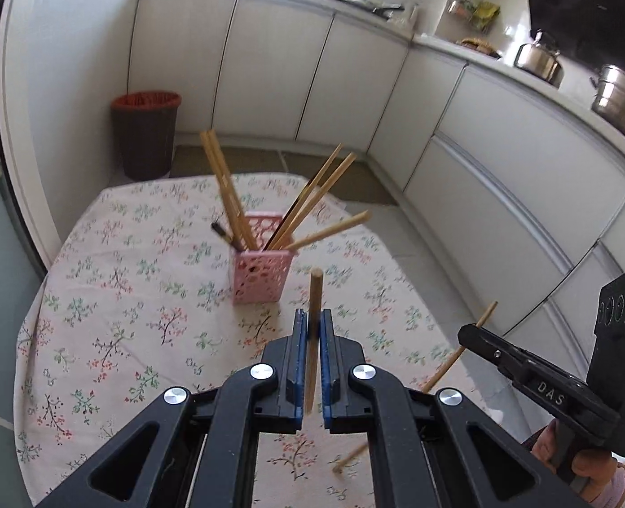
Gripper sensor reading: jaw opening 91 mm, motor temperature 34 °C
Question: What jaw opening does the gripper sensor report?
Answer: The reported jaw opening is 91 mm.

Question: Estimate the distance from the camera to the table @ (104, 316).
Answer: 0.279 m or so.

Question: What's nearer the camera in this picture, the spot at (442, 54) or the spot at (389, 87)?
Answer: The spot at (442, 54) is closest.

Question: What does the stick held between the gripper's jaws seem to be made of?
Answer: Wood

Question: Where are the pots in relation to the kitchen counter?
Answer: The pots are on top of the counter.

Question: Estimate depth: the spot at (380, 411).
Answer: About 0.062 m.

Question: Verify: the pink perforated holder @ (260, 276) has smaller depth from the camera than the brown bin @ (146, 134). Answer yes or no.
Answer: yes

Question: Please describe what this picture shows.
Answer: A gripper holds a stick above a table with a floral cloth and a pink holder of sticks, in a kitchen with pale cabinets.

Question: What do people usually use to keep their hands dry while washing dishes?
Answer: Rubber gloves

